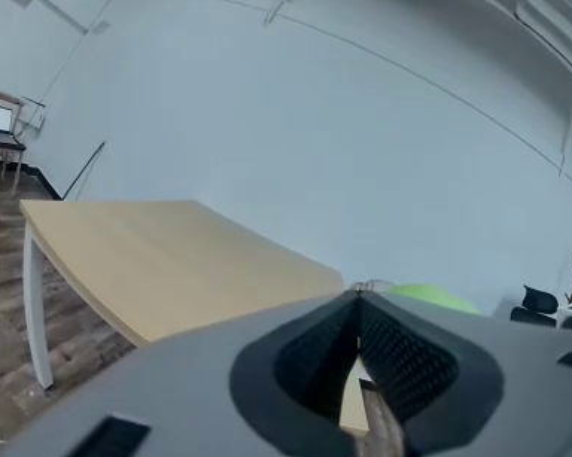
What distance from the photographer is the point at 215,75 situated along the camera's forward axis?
1.319 meters

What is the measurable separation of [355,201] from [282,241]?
1.593ft

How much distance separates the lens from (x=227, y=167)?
1372mm

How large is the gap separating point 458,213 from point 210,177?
5.104ft

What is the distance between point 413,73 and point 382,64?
0.716 feet

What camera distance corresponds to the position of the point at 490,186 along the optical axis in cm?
103.7

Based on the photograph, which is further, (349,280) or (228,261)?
(349,280)

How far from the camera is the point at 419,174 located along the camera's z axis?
113.5 cm

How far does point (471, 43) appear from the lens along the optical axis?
918 millimetres

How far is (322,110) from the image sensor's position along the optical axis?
1204mm

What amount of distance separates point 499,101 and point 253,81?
1765 millimetres

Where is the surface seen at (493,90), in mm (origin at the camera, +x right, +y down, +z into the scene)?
(1443, -957, 944)

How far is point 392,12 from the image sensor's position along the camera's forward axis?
1.024 meters

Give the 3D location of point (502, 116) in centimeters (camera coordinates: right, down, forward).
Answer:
(144.8, -72.0, 93.4)

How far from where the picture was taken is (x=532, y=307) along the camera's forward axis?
2.923ft

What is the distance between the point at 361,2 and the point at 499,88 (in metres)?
1.263

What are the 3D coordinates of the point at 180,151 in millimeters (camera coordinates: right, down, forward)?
(-705, -472, 1428)

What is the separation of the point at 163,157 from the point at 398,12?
1.976 meters

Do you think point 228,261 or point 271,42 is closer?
point 228,261

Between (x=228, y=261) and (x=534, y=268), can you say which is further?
(x=534, y=268)

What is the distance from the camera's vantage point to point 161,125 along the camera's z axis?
1.442 metres
